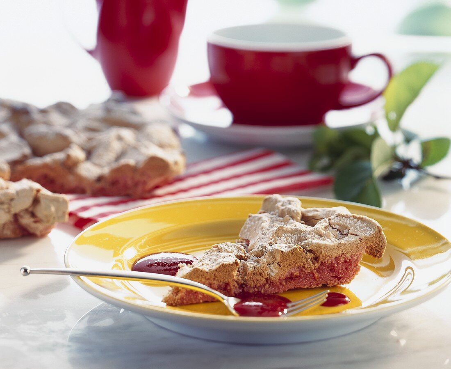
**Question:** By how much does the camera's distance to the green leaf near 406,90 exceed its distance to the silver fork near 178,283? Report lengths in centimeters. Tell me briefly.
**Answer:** By about 19.1 cm.

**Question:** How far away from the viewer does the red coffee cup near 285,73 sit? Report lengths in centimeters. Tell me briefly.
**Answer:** 71.7 cm.

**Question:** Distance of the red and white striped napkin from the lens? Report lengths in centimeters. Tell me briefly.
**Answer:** Looks like 67.3 cm.

